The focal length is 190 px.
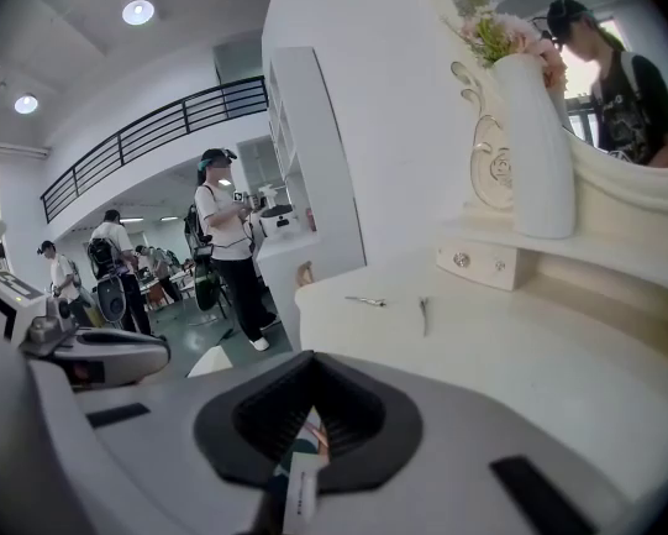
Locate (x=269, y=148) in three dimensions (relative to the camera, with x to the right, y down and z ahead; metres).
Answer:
(-1.191, -2.254, 3.045)

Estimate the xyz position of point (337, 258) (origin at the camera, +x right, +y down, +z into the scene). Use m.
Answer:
(0.021, -0.049, 1.053)

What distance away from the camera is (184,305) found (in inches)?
103.53

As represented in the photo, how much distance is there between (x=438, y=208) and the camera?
472mm

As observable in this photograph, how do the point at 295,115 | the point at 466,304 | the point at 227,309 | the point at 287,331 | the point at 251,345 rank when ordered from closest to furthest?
the point at 466,304
the point at 295,115
the point at 287,331
the point at 251,345
the point at 227,309

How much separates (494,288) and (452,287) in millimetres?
69

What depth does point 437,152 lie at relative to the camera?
1.317ft

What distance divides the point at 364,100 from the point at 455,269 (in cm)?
69.7

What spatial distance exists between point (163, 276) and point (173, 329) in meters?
1.32

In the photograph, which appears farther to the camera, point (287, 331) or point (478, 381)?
point (287, 331)

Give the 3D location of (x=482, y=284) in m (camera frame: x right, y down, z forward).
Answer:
(0.251, 0.030, 0.273)

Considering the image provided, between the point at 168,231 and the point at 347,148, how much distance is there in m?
4.50

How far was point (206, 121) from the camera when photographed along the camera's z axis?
2212 mm

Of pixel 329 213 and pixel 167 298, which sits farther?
pixel 167 298

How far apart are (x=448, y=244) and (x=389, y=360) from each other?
0.25 m

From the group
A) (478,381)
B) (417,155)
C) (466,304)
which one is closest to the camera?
(478,381)

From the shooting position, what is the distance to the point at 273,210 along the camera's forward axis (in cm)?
226.1

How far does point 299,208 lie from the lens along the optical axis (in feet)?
5.12

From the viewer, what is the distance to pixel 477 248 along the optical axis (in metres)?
0.27

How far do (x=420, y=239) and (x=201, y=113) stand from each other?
3.84 m

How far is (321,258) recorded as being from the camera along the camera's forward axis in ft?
3.36

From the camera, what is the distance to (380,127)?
566mm

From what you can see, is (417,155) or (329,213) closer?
(417,155)
